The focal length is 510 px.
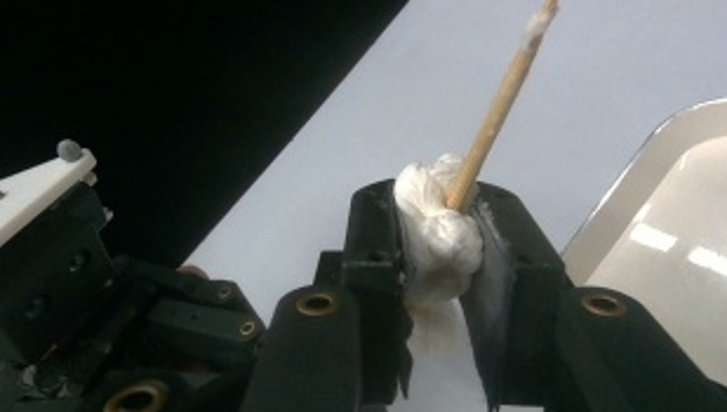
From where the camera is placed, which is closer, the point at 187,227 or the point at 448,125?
the point at 448,125

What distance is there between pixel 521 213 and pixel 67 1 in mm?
978

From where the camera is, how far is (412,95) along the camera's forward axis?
40.7 centimetres

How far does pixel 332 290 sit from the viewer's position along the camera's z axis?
0.07 metres

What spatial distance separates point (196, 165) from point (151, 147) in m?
0.09

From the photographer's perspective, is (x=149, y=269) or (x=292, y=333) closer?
(x=292, y=333)

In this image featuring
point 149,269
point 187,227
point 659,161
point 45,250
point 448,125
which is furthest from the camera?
point 187,227

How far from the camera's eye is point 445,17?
44.5 cm

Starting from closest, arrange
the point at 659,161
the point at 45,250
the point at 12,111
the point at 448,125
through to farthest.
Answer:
the point at 45,250
the point at 659,161
the point at 448,125
the point at 12,111

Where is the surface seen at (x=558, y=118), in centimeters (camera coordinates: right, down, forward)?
(11.5, -5.1, 29.6)

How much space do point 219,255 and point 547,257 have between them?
1.367 ft

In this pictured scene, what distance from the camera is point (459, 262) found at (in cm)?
9.2

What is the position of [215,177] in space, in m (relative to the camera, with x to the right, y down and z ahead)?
(-0.297, -0.057, 1.040)

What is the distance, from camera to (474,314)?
94 mm

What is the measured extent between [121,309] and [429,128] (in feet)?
0.82

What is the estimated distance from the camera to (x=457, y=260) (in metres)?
0.09

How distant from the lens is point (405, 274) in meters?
0.10

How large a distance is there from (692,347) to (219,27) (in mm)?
911

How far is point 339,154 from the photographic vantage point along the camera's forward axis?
1.402 ft

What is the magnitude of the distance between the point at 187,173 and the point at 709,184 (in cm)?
94.4

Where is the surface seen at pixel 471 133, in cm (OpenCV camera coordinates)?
(7.2, -4.9, 33.8)

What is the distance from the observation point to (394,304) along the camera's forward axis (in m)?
0.08

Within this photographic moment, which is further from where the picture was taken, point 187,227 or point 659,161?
point 187,227
